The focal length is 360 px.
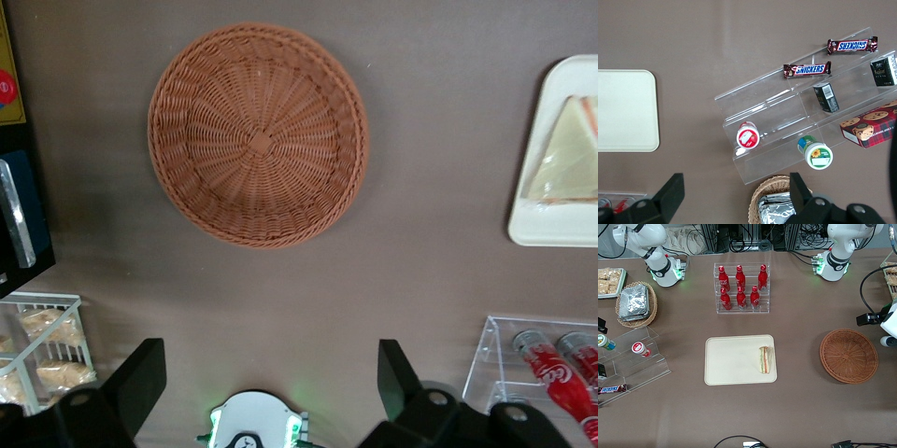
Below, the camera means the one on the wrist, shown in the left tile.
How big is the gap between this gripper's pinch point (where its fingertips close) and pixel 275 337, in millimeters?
530

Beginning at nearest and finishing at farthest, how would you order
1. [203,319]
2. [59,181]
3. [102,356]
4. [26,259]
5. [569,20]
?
[569,20] < [26,259] < [59,181] < [203,319] < [102,356]

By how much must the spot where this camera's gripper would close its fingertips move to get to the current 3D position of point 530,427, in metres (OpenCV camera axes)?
(0.070, -0.002, -0.073)

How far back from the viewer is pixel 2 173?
1.477 feet

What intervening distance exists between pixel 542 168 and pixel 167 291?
62.7 centimetres

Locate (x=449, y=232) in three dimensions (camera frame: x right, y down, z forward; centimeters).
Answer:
(23.1, 0.5, 56.6)

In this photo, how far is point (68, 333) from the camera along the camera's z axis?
641 millimetres

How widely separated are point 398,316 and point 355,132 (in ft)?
1.12

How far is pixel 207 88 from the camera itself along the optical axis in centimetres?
49.2

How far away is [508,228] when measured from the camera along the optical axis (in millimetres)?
556

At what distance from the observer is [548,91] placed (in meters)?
0.47

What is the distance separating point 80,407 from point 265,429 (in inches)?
25.36

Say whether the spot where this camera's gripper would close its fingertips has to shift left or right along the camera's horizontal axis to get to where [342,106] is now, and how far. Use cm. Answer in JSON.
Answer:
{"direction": "right", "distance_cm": 6.5}

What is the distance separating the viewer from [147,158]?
54.8 centimetres

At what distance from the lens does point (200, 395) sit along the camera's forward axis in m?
0.74

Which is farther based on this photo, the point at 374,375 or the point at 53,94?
the point at 374,375

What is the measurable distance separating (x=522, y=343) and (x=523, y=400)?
0.14 meters

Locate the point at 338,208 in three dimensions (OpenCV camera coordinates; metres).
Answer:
(0.051, -0.028, 0.503)

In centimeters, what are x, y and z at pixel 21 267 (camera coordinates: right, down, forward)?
(-39.1, 5.4, 50.4)

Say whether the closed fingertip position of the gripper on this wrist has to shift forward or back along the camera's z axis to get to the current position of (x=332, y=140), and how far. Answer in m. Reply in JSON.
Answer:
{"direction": "forward", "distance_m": 0.343}

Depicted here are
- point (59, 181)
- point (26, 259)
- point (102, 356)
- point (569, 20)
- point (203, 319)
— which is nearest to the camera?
point (569, 20)

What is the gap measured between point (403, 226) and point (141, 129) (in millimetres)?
421

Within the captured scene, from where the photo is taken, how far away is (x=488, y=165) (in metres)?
0.52

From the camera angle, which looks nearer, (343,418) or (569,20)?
(569,20)

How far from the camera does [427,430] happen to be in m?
0.09

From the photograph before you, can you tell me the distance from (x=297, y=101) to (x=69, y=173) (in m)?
0.38

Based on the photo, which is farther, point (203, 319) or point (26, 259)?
point (203, 319)
